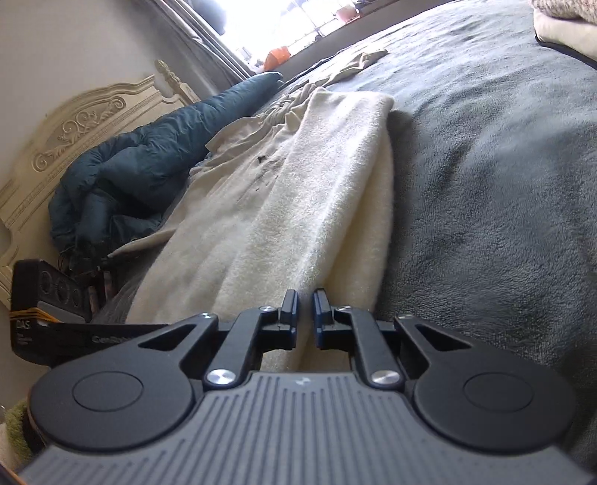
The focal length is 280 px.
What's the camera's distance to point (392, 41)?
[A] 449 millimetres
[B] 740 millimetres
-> [B]
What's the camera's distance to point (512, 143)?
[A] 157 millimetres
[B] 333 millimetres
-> [A]
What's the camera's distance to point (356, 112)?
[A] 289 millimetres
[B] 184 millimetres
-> [A]
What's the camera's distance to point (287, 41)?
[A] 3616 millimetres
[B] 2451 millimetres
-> [B]
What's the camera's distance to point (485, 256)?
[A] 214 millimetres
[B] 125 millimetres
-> [B]
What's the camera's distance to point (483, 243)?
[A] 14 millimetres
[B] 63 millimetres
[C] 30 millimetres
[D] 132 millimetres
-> [D]
